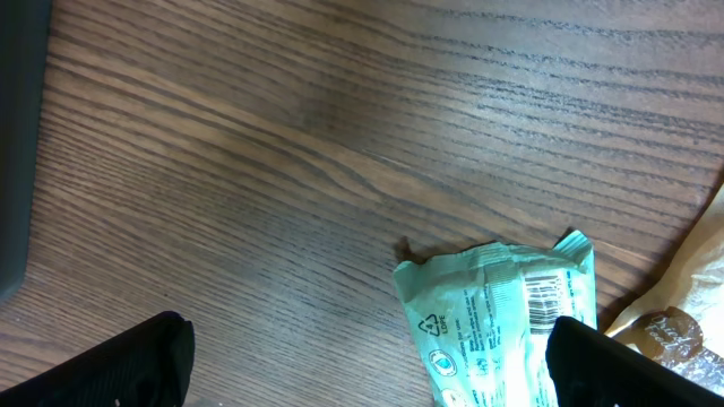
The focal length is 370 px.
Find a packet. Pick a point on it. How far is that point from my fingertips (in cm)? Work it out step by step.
Where the fingertips would meet: pixel (360, 334), depth ≈ 9.5 cm
Packet: pixel (487, 297), depth ≈ 15.1 cm
Ahead = object depth - fingertip depth = 15.1 - 9.5 = 5.6 cm
Right of the fingertips ≈ 5.2 cm
Down from the fingertips ≈ 0.5 cm
Straight-line distance = sqrt(ahead^2 + right^2 + down^2) = sqrt(5.6^2 + 5.2^2 + 0.5^2) = 7.7 cm
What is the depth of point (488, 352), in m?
0.15
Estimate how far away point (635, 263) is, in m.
0.16
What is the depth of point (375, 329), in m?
0.18
